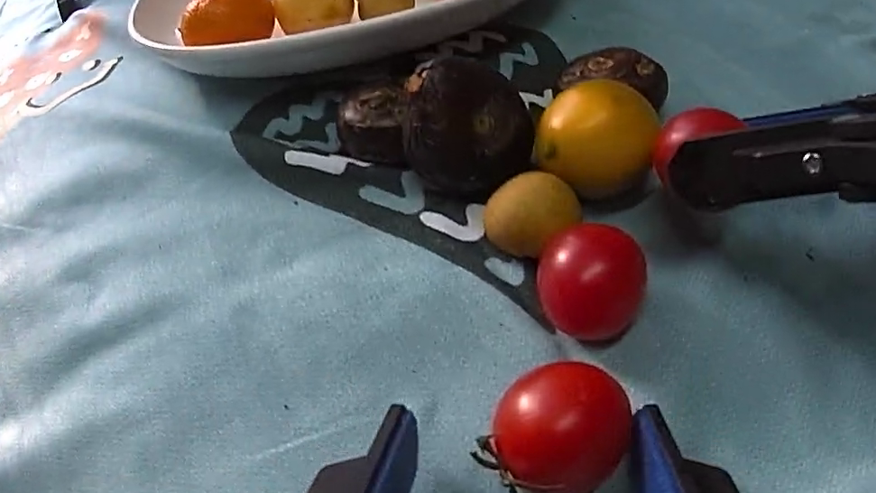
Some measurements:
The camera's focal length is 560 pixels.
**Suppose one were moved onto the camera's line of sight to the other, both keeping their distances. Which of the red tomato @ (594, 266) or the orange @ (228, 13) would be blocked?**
the orange

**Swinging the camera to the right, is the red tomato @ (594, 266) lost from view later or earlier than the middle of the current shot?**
later

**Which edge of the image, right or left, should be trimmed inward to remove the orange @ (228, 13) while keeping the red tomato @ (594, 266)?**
left

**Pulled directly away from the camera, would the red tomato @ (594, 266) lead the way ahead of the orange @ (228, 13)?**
no

